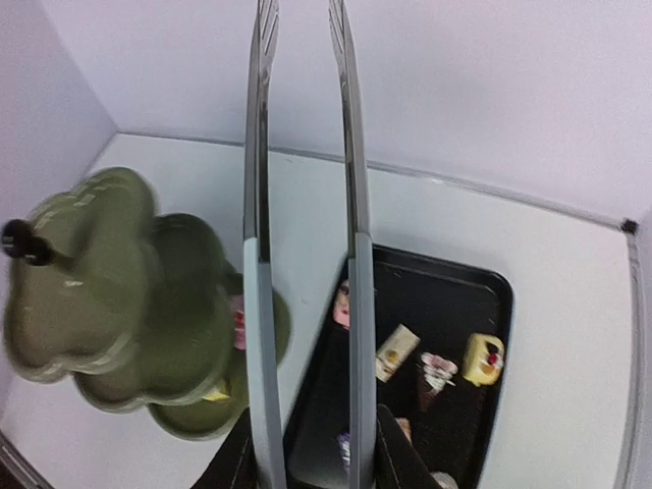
distance to the surface at (292, 167) minus distance to the surface at (101, 392) = 11.5 inches
the surface at (316, 57) depth = 17.1 inches
depth of the surface at (463, 252) = 19.0 inches
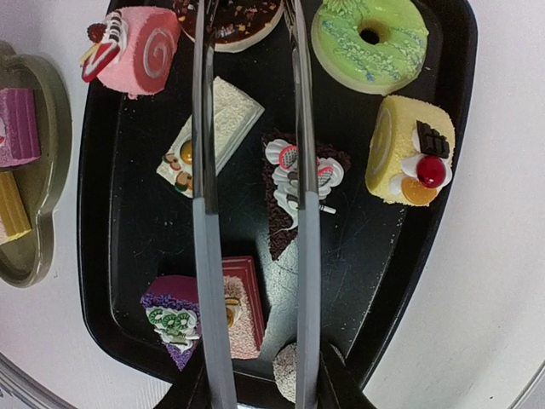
the surface at (479, 20) depth = 5.5 inches
depth of the surface at (317, 70) = 6.6 inches
